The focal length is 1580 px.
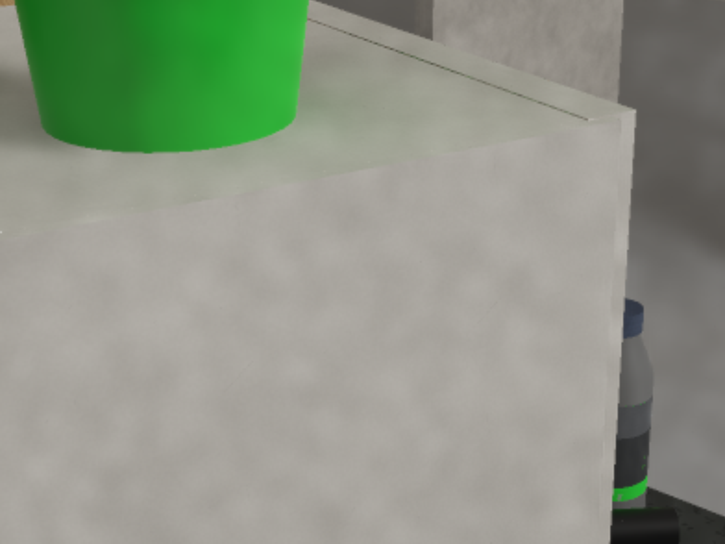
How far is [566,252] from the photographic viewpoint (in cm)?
38.2

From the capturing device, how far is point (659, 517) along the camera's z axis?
89.8cm

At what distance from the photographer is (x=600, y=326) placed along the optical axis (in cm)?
39.5

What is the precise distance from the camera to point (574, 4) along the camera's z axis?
2.854 meters

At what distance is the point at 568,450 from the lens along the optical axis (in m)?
0.403
